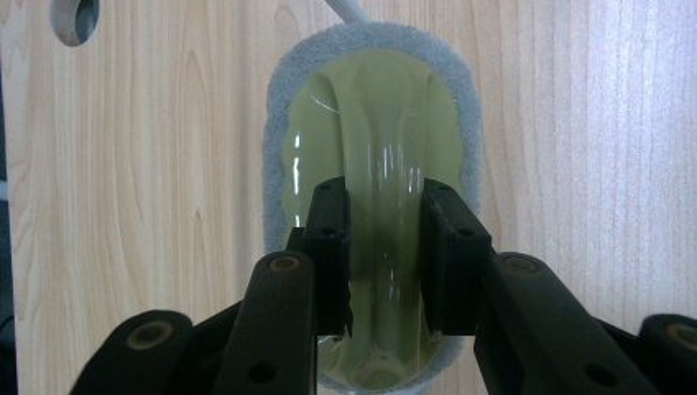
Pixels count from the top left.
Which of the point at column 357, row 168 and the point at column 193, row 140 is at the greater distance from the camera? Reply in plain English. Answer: The point at column 193, row 140 is the more distant one.
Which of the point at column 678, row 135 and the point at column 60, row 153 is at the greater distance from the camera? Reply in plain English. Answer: The point at column 60, row 153 is the more distant one.
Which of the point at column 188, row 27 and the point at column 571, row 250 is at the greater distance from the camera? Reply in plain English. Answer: The point at column 188, row 27 is the more distant one.
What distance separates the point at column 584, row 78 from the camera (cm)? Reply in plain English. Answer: The point at column 584, row 78 sits about 15.2 centimetres away.
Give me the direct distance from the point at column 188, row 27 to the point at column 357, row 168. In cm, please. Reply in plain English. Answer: 18.6 centimetres or so.
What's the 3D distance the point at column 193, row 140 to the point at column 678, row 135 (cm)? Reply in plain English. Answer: About 24.2 centimetres apart.
